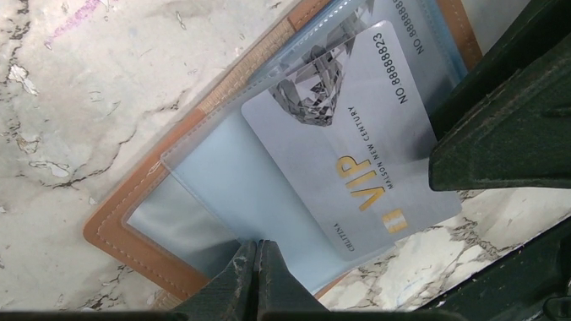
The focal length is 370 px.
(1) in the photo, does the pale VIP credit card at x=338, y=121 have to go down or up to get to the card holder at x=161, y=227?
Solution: down
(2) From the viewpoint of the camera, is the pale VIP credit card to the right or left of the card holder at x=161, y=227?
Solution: right
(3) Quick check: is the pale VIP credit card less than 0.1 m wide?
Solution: yes
